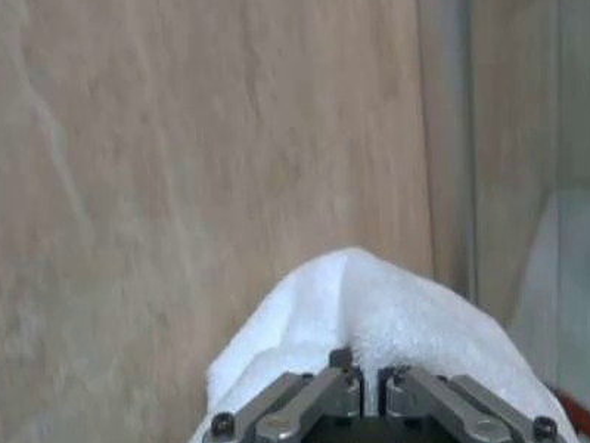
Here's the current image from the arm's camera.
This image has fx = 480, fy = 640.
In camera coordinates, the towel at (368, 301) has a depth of 20.1 cm.
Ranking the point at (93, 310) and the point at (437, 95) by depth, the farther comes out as the point at (437, 95).
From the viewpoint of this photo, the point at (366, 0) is 33.7 cm away.
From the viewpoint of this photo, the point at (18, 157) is 17.8 cm away.
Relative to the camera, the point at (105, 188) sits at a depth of 20.4 cm.
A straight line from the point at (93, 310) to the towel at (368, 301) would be 11.3 cm long.
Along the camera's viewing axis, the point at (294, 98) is 28.8 cm out.
